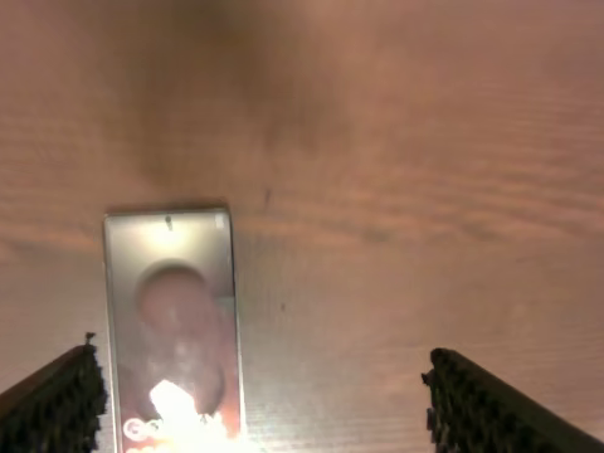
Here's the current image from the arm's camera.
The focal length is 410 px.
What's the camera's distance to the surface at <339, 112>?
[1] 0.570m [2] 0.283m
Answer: [2]
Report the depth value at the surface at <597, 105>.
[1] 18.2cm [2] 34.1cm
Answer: [2]
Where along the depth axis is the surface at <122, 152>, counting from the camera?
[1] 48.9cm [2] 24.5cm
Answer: [2]
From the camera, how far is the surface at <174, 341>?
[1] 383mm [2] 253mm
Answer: [2]
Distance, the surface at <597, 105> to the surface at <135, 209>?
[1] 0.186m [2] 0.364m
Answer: [2]
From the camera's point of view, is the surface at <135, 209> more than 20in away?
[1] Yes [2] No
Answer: [2]
